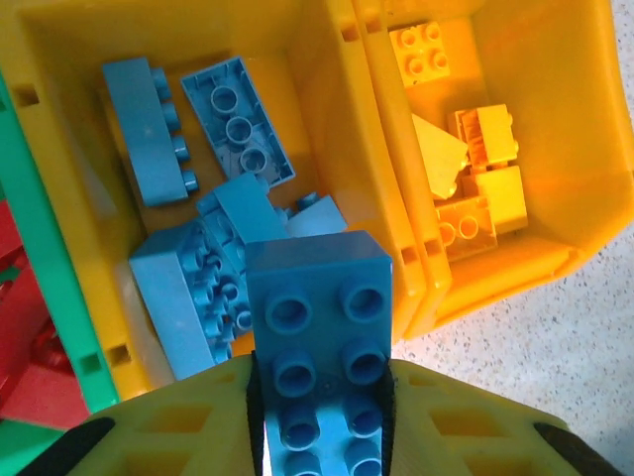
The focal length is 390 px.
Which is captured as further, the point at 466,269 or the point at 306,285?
the point at 466,269

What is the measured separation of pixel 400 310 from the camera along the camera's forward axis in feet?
0.546

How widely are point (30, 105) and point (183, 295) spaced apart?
81 millimetres

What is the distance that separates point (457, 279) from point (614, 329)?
0.557 ft

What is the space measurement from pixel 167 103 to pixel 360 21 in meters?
0.091

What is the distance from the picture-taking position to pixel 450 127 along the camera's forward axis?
0.230 metres

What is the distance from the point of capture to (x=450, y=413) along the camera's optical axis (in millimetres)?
69

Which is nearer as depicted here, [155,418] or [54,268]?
[155,418]

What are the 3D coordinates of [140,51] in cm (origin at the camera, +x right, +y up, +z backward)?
(-7.5, 7.9, -16.2)

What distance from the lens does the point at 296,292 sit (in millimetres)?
78

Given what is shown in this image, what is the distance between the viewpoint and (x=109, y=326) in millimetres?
128

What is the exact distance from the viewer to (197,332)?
6.31 inches

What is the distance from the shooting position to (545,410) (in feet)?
0.888

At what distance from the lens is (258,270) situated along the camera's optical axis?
79mm

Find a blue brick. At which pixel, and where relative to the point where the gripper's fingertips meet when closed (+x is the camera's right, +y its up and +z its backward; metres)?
[317,298], offset (-0.001, 0.021, 0.012)

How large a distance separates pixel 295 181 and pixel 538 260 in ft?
0.459

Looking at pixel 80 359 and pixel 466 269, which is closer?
pixel 80 359

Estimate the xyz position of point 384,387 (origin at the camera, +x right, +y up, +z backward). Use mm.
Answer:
(14, -31, -80)
